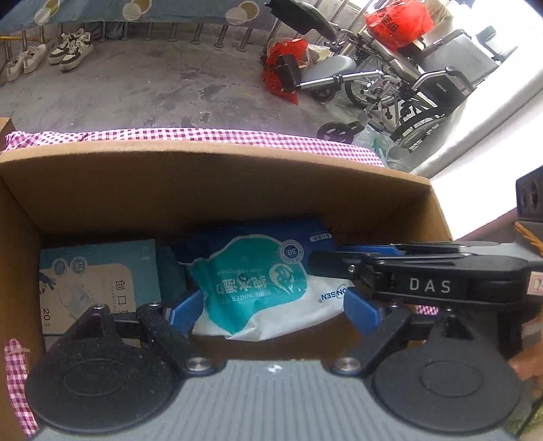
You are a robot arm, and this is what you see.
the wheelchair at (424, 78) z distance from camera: 75 centimeters
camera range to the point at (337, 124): 103 centimeters
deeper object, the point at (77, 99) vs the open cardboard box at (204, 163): the point at (77, 99)
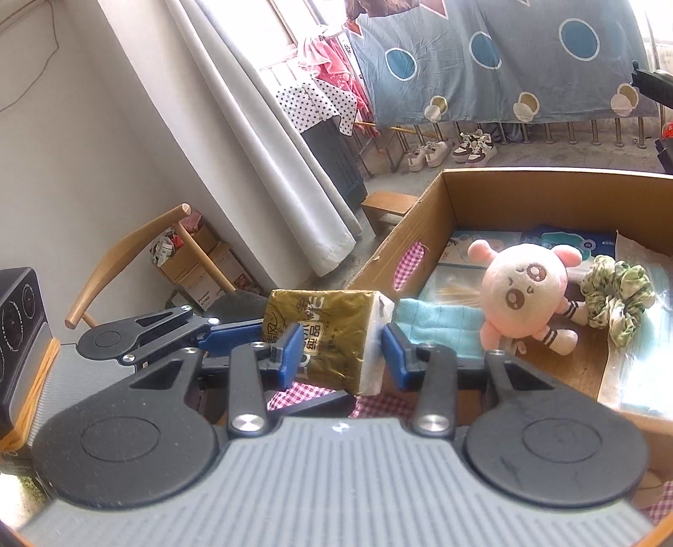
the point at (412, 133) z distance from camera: 208 centimeters
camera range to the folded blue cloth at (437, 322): 35 centimeters
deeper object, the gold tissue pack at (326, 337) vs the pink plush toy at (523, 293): the pink plush toy
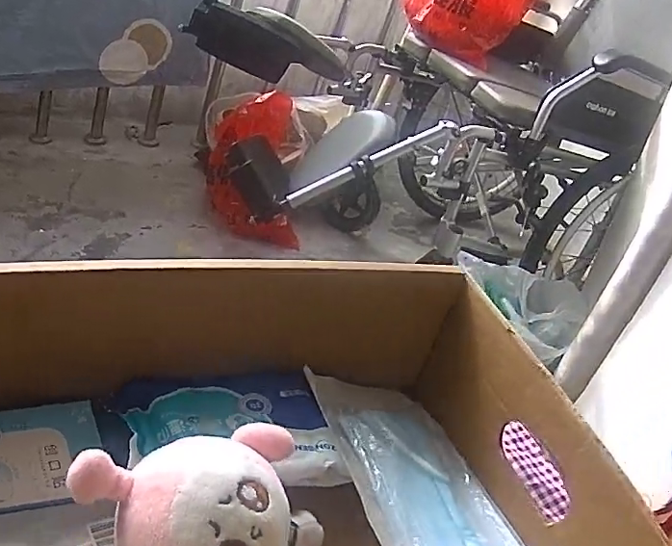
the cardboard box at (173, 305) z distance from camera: 43 centimeters
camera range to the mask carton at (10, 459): 38 centimeters
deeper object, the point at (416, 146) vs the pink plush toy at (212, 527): the point at (416, 146)
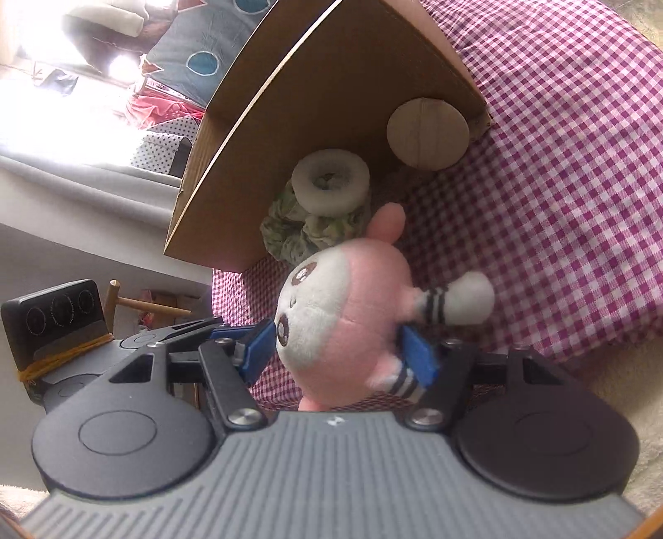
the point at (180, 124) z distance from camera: 157 centimeters
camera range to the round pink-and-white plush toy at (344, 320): 14 centimeters
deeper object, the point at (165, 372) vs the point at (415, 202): the point at (415, 202)
